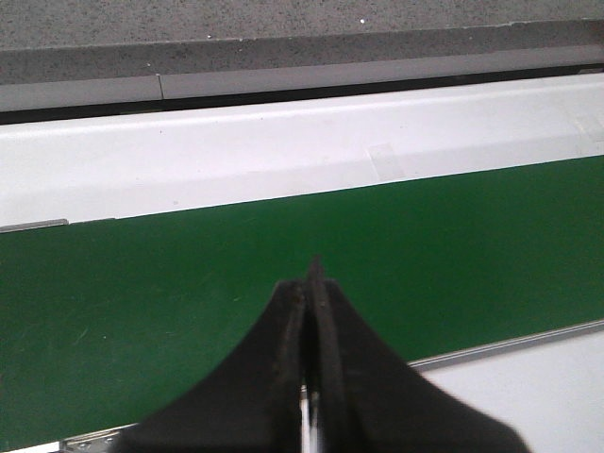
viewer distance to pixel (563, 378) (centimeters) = 41
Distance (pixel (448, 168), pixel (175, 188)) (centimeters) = 29
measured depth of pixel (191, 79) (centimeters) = 47
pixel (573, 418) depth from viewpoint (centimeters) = 39
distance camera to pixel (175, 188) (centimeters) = 45
